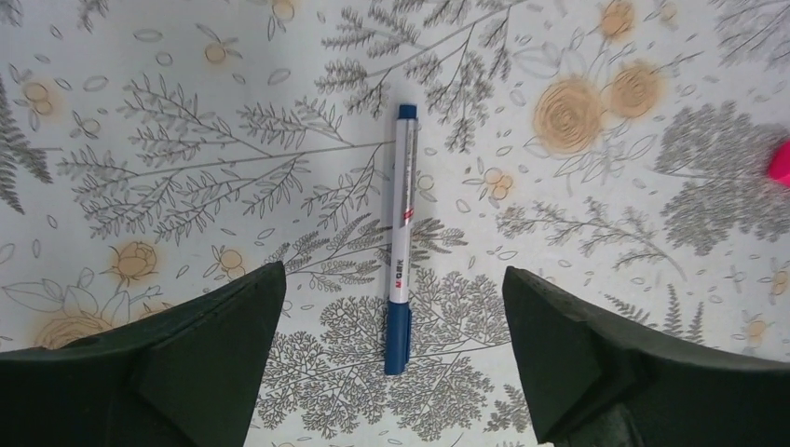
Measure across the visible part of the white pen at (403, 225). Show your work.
Physical span ≈ 14.2 cm
Edge pixels: (396, 375), (409, 104)
Span in the image = √((409 - 396)² + (375 - 104)²) = 271 px
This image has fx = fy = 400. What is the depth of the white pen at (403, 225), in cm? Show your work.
Distance = focal length · physical span / span in the image = 400 · 14.2 / 271 = 21.0 cm
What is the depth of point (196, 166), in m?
0.191
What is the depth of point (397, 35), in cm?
19.3
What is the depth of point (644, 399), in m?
0.065
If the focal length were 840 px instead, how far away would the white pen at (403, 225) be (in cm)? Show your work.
Distance = focal length · physical span / span in the image = 840 · 14.2 / 271 = 44.0 cm
